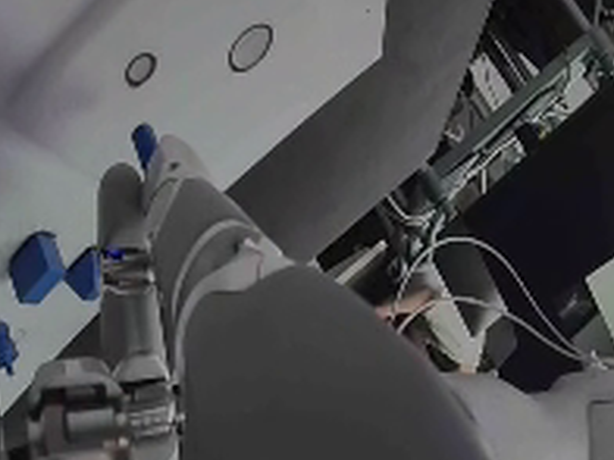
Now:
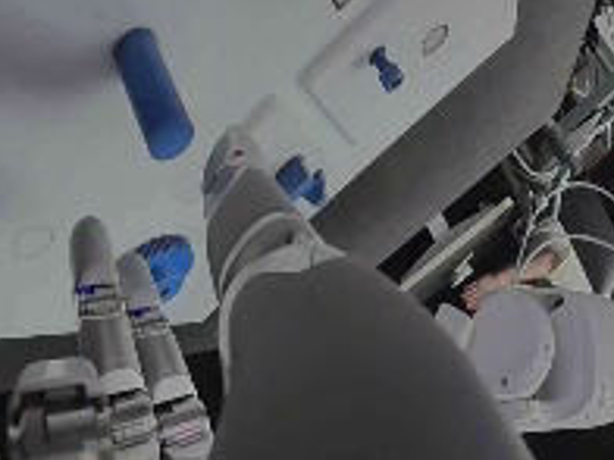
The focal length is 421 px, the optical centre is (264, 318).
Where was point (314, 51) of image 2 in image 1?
[28, 77]
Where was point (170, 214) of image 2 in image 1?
out of view
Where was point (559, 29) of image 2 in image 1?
[437, 62]
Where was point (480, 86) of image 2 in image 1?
[339, 127]
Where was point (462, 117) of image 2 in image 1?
[316, 166]
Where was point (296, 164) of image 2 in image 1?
[42, 250]
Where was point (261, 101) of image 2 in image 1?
out of view
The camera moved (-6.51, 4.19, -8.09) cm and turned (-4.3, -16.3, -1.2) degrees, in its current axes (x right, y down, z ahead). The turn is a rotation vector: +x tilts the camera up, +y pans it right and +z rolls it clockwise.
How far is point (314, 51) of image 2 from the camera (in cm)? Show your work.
Match in image 1: (28, 77)
Lens distortion: too large to triangulate
Depth by eye ≈ 20.3 cm
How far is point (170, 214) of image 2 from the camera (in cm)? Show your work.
Match in image 1: out of view, so can't triangulate
Depth by eye ≈ 25.3 cm
